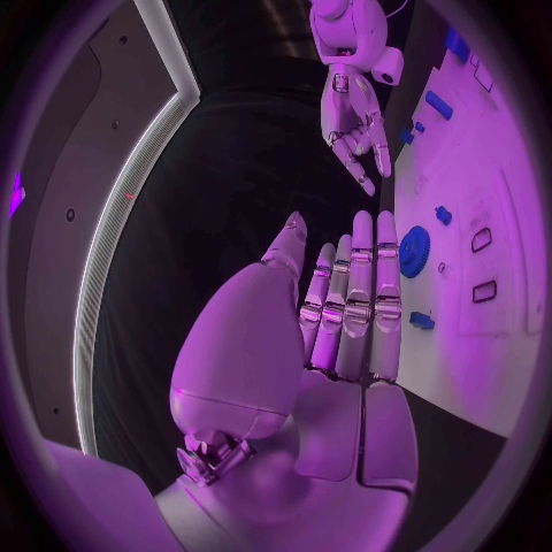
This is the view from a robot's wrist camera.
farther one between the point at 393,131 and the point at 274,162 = point at 274,162
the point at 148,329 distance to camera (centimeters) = 57.5
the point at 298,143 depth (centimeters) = 66.3
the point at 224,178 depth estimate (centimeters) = 68.1
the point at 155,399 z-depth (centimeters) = 49.8
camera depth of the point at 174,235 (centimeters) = 65.9
